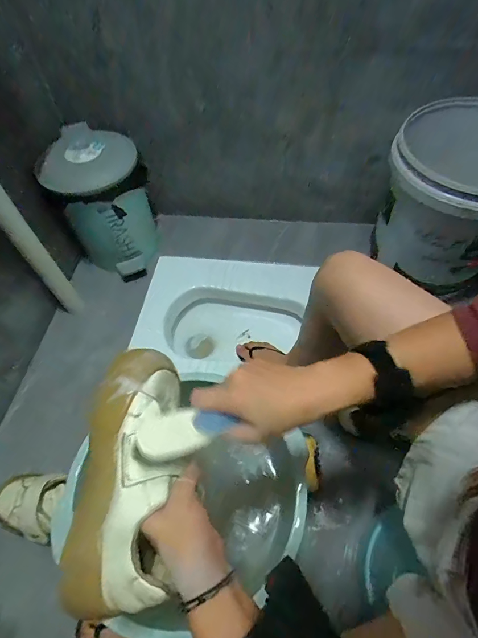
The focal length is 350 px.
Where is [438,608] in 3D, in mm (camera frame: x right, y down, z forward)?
(202, 292, 349)

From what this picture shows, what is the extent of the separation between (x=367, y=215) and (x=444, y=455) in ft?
3.23

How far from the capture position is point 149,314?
106.8cm

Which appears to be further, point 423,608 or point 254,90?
point 254,90

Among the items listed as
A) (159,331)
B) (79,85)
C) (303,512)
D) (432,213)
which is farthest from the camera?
(159,331)

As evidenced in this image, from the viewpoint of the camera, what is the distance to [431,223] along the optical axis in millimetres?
771

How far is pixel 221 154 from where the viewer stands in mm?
1073

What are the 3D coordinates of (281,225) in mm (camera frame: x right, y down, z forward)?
(164, -358, 1320)

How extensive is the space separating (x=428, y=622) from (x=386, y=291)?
0.36 meters

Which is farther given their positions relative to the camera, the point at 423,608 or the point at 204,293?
the point at 204,293

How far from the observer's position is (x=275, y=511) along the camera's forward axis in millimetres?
629

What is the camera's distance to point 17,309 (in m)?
0.82

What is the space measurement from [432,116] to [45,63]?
3.063 ft

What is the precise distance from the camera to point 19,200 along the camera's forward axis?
2.800 feet

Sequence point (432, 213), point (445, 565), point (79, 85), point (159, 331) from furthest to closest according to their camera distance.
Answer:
point (159, 331), point (79, 85), point (432, 213), point (445, 565)

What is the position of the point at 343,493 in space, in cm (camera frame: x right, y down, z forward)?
(22.5, 37.5, 74.5)

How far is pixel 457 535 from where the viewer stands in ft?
1.09

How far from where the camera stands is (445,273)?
0.90 meters

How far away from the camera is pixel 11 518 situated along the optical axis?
68.0cm

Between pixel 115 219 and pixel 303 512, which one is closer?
pixel 303 512

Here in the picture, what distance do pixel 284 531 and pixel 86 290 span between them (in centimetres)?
77.4

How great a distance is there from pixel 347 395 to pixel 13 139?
90.7 centimetres

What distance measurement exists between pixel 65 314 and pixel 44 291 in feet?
0.27
